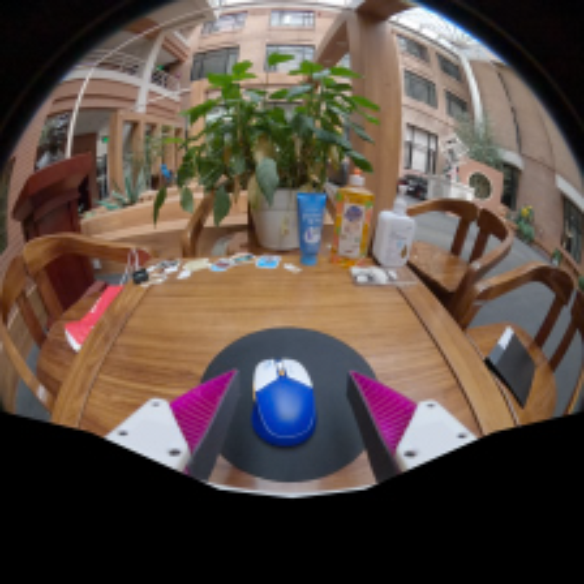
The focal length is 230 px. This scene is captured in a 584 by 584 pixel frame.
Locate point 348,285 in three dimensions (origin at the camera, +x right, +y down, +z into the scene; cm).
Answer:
(11.1, -1.2, 44.6)

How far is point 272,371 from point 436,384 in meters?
0.219

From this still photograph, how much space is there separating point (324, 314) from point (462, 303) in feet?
1.710

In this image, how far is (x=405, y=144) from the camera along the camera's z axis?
18.396 ft

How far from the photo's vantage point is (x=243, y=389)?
0.789ft

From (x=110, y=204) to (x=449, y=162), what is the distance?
7.023m

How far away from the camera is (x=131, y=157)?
3.816 metres

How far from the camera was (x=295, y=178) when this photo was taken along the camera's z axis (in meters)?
0.834

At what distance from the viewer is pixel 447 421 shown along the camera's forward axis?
0.240ft

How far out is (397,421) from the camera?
3.53 inches

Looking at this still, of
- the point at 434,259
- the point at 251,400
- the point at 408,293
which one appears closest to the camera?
the point at 251,400

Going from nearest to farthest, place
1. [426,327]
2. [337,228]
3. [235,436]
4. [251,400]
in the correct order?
1. [235,436]
2. [251,400]
3. [426,327]
4. [337,228]

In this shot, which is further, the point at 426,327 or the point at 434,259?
the point at 434,259

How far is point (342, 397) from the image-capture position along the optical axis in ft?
0.774

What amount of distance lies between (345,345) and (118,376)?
0.326 m

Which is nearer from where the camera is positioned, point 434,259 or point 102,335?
point 102,335

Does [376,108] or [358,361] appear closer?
[358,361]

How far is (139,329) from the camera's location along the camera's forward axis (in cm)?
30.8

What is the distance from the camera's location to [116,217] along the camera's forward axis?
5.579 ft

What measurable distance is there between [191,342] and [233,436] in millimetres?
157

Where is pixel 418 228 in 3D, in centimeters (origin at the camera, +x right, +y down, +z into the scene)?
(197.0, -98.8, 308.2)

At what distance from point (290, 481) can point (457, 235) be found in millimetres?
1496

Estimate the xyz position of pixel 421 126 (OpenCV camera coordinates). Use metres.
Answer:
(4.326, -5.544, 5.112)
